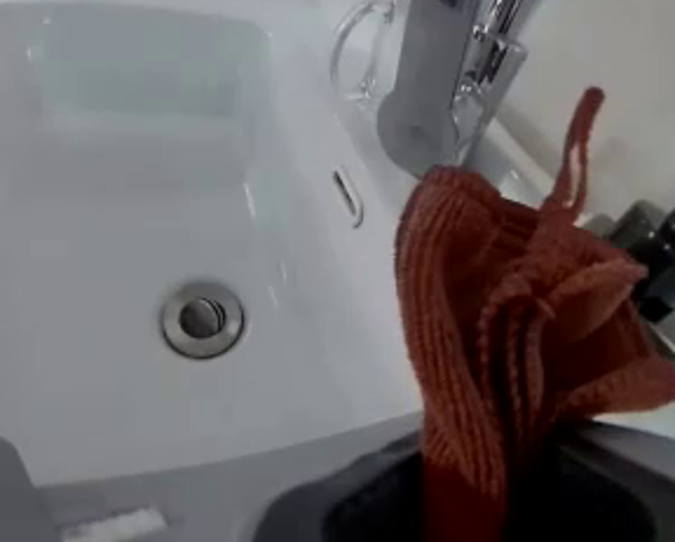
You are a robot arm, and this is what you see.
> What distance separates the spot at [530, 38] from the camera?
about 34.9 cm
> So is the cloth seen at [514, 315] further from the camera than 10 cm, would you say? Return a boolean.
false
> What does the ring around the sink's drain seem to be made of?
Shiny metal
> Does the camera see the spot at [219, 22] from a shorter distance than the spot at [584, 17]? Return a boolean.
false
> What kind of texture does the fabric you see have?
Ribbed, with raised lines
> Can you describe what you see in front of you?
I'm looking down at a white sink with a round drain and a slot-shaped overflow opening. A chrome tap stands at the top, and a reddish-brown cloth with a loop is bunched up on the right, near the dark gripper parts at the bottom. Some dark items are partly visible at the right edge.
